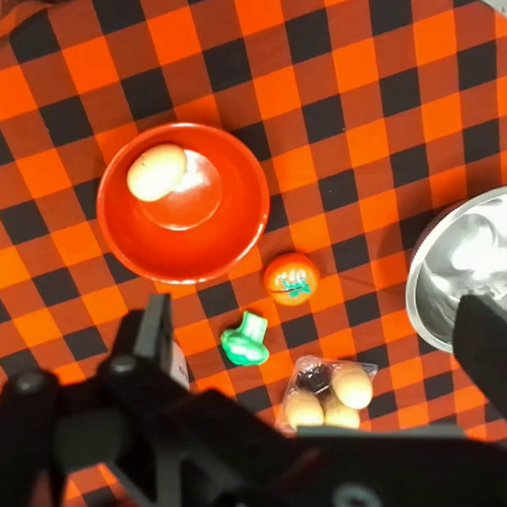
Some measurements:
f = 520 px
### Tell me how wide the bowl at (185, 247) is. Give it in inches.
6.5

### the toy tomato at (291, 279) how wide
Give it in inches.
2.3

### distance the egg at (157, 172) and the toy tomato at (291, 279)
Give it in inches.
7.3

